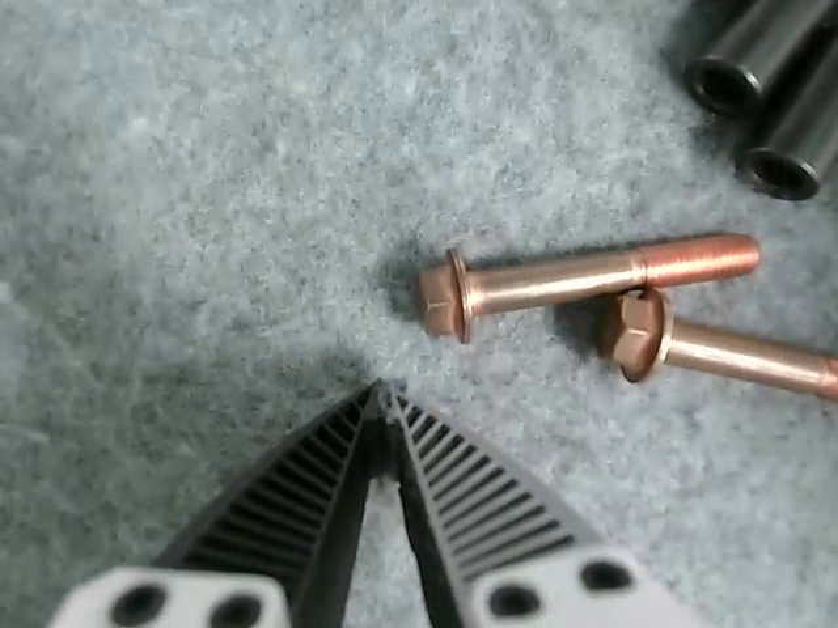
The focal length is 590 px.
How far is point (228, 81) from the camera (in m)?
0.14
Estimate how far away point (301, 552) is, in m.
0.08
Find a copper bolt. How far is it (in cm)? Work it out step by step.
Location: (644, 336)
Opposite edges: (605, 332), (800, 349)
Apparent span = sqrt((800 - 605)**2 + (349 - 332)**2) = 196 px
Physical span ~ 4.1 cm
Distance = focal length * physical span / apparent span = 590 * 4.1 / 196 = 12.3 cm
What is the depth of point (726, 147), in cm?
13.6
